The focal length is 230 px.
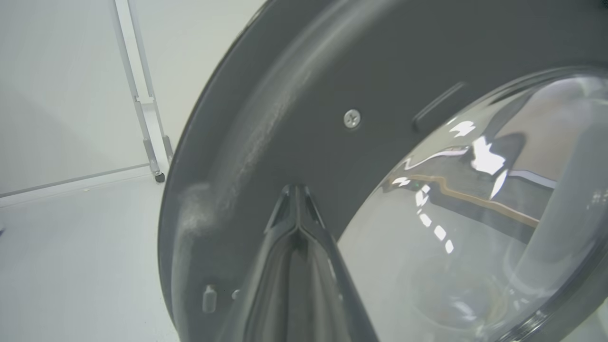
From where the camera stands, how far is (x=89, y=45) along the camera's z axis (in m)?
0.597

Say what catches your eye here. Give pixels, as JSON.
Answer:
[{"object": "caster", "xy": [159, 178]}]
